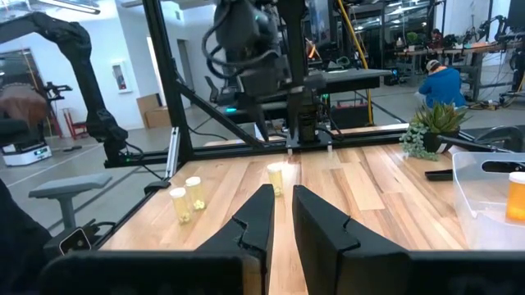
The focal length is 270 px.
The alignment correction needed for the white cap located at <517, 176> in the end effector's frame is 32.1 centimeters right and 9.8 centimeters down.
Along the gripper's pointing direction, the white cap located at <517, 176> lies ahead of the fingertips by 21.3 centimeters.
